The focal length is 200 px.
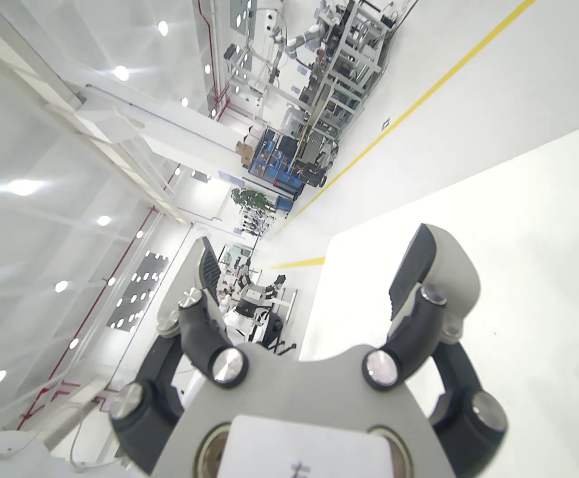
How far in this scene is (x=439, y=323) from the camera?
6.9 cm

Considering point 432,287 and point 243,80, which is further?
point 243,80

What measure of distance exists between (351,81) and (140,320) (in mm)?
8111

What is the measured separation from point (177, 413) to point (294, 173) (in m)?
5.37

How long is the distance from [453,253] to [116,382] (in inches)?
339.14

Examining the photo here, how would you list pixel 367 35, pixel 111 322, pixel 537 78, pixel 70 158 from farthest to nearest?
pixel 111 322
pixel 70 158
pixel 367 35
pixel 537 78

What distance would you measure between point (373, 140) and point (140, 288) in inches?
293.16

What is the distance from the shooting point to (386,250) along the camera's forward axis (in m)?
0.51

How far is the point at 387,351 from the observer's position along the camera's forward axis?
0.06 m

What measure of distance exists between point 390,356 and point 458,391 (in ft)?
0.09

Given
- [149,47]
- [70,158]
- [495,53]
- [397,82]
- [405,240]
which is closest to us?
[405,240]

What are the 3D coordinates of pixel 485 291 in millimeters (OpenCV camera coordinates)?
(247, 94, 278)

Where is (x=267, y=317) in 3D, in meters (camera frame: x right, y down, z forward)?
(-0.565, 1.357, 2.883)

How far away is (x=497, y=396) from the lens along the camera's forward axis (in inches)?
8.96

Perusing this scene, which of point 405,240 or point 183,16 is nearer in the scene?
point 405,240

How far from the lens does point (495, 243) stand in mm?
290

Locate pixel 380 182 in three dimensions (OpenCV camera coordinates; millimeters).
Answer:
(745, -420, 2042)

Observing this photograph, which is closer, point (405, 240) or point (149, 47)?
point (405, 240)

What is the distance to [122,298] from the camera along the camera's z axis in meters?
5.84

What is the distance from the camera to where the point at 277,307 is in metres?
3.53

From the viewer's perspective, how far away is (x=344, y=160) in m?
3.41

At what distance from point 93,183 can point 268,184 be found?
372.5 centimetres

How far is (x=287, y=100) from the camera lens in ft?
13.78
